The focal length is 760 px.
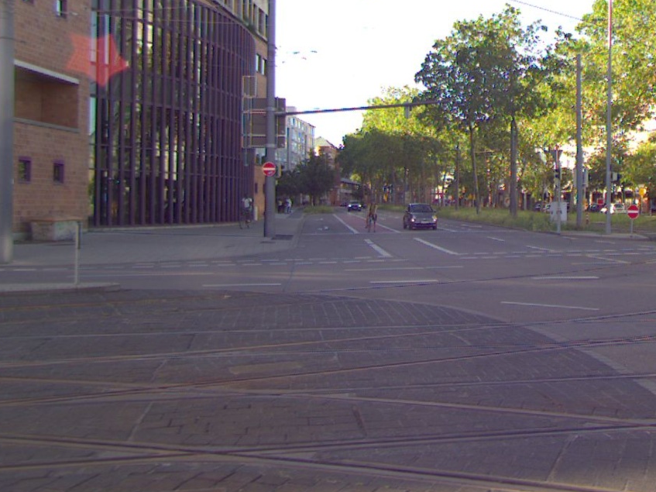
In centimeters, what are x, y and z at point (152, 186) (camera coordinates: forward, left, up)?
(3982, 847, 289)

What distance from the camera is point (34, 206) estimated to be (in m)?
32.5

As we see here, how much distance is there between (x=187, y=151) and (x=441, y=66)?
21531 mm

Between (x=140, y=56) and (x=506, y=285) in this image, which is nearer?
(x=506, y=285)

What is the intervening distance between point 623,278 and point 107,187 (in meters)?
28.9

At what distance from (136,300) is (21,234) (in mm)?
21110

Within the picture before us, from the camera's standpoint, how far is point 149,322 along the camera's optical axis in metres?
9.62

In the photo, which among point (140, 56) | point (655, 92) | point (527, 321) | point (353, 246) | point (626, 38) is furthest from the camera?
point (626, 38)

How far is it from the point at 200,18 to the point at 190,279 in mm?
30640

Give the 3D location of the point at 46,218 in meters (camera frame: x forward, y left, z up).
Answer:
(31.22, 10.40, 1.10)

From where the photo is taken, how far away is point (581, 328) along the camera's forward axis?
8.59 meters

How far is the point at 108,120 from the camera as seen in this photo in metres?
37.7

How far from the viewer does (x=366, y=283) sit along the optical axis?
1334cm

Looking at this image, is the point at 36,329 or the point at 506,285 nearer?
the point at 36,329

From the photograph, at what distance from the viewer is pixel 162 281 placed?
13.9 m

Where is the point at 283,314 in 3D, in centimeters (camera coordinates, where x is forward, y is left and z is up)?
(1016, 52, -83)

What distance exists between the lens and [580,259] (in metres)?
18.4

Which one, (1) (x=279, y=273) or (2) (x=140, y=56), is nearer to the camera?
(1) (x=279, y=273)

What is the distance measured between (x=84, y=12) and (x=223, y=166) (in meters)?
12.3

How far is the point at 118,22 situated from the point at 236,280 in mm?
27214

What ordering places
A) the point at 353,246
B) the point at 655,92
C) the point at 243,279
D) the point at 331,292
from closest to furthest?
the point at 331,292 → the point at 243,279 → the point at 353,246 → the point at 655,92

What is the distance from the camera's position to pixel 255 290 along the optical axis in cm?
1290

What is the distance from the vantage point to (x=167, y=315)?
33.1ft
